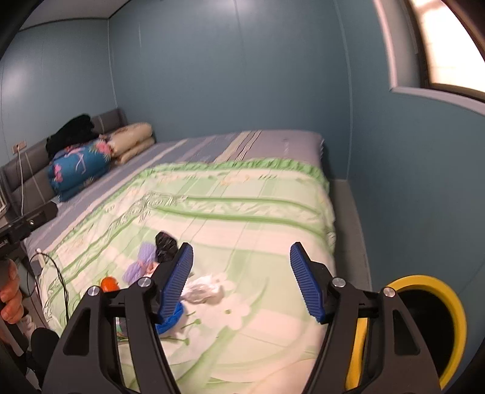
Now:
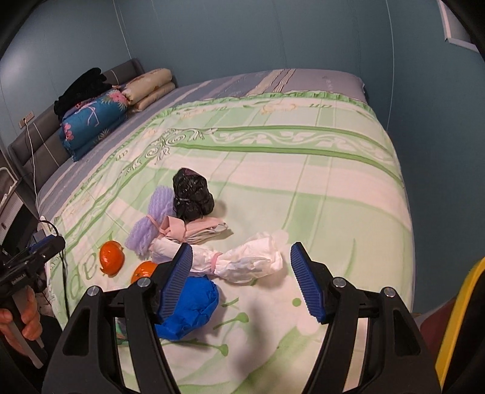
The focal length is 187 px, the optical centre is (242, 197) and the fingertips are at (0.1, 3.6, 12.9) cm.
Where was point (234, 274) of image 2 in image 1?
[193, 295]
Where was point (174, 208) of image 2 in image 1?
[156, 257]
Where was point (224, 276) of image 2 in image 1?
[186, 297]
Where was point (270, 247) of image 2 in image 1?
[211, 280]
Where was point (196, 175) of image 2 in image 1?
[171, 237]
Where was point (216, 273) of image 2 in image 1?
[182, 295]
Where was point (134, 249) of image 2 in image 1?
[128, 282]
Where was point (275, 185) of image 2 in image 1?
[222, 243]
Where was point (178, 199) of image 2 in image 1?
[159, 252]
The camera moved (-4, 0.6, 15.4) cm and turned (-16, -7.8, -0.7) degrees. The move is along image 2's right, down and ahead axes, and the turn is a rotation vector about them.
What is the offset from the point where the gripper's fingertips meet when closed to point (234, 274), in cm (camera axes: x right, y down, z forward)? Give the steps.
Same point in image 1: (193, 295)
Lens distortion: too large to triangulate
Estimated depth ≈ 18.3 cm
Right of the camera ≈ -0.8 cm
Down from the camera ≈ 8.1 cm
From the fingertips = (right, down, depth) − fingertips = (-0.8, 8.1, 18.3) − (0.1, 3.6, 12.9) = (-0.9, 4.5, 5.4) cm
If I closed now, would that point be between the fingertips? no
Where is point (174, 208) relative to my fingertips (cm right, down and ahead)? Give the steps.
Same point in image 1: (156, 257)
Lens distortion: too large to triangulate
Estimated depth ≈ 28.7 cm
Right of the camera ≈ -11.0 cm
Down from the camera ≈ 1.8 cm
From the fingertips = (right, down, depth) − fingertips = (-11.0, 1.8, 28.7) − (0.1, 3.6, 12.9) = (-11.1, -1.8, 15.8) cm
If I closed now, would that point be between the fingertips? no
